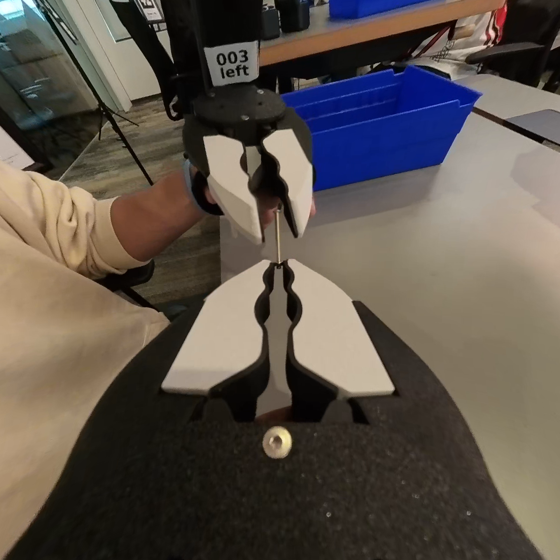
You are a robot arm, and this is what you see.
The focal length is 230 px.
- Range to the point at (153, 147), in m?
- 2.723 m
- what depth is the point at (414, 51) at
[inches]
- 37.8 in
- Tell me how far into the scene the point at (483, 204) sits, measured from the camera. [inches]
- 13.5 in
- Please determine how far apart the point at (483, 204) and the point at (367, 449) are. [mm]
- 431 mm
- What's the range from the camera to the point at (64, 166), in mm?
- 2784 mm
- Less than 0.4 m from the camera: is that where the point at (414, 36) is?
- no
